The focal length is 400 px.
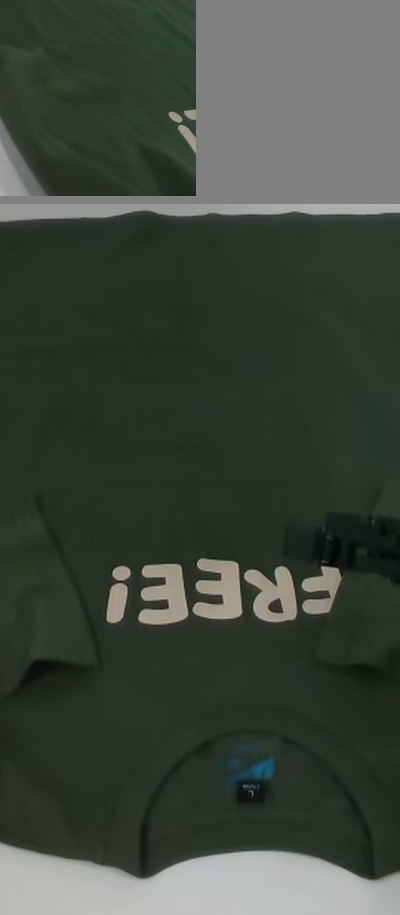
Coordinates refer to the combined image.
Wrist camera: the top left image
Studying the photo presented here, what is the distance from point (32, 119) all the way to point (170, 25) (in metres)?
0.296

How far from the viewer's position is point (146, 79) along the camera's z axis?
36.7 cm

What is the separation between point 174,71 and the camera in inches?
15.94

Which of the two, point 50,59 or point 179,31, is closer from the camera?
point 50,59

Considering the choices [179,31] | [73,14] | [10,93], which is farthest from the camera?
[179,31]

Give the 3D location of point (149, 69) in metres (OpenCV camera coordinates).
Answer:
(0.050, -0.028, 0.385)

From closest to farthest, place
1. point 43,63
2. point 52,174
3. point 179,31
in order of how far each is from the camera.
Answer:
point 52,174 → point 43,63 → point 179,31

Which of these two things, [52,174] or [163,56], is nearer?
[52,174]

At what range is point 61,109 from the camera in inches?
10.97

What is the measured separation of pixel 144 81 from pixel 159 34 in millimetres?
119

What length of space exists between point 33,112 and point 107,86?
86mm

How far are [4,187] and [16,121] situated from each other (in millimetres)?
48

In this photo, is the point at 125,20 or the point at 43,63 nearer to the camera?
the point at 43,63

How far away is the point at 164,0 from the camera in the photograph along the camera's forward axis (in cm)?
56.8

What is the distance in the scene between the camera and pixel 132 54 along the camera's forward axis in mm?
395

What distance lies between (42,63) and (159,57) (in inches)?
5.82

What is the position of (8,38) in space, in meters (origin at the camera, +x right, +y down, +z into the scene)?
(-0.070, -0.048, 0.328)

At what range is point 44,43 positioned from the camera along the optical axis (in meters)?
0.345

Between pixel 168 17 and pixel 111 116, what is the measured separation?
264 millimetres

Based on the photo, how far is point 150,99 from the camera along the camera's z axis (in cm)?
34.1

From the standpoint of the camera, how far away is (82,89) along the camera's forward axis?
31.0 cm

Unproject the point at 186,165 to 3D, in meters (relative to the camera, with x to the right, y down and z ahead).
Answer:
(0.060, 0.046, 0.267)

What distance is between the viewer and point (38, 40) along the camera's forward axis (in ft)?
1.128
